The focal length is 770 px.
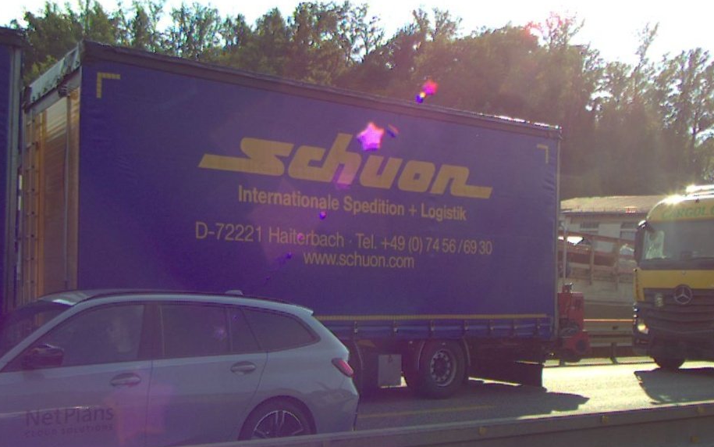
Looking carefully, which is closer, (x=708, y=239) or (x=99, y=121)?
(x=99, y=121)

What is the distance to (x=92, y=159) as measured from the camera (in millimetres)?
8037

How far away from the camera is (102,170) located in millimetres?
8149

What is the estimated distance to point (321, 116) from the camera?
33.0ft

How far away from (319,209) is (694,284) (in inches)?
396

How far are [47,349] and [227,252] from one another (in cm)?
425

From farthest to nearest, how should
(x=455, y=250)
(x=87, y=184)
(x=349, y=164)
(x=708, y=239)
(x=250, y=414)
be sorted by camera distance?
(x=708, y=239) > (x=455, y=250) > (x=349, y=164) > (x=87, y=184) > (x=250, y=414)

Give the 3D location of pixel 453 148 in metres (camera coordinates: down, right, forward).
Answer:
(-1.02, 1.35, 11.54)

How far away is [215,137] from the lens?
904 cm

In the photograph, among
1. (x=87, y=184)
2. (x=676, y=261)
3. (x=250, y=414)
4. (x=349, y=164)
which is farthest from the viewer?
(x=676, y=261)

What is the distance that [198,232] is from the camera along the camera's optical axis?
884 cm

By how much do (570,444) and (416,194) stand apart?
4.83 meters

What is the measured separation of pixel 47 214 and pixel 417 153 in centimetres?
510

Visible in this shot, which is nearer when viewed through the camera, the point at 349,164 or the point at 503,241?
the point at 349,164

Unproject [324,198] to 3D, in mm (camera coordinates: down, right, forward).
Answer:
(-305, -440, 9998)

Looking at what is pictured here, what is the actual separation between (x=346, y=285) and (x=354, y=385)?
151 inches

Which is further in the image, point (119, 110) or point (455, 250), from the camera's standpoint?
point (455, 250)

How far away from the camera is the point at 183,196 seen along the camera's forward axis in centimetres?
876

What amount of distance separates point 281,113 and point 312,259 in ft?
5.86

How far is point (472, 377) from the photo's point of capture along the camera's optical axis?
13.3 metres

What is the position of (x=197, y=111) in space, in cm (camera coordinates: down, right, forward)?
(-125, -187, 889)

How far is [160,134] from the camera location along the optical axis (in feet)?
28.2

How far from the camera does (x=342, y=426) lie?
630 cm
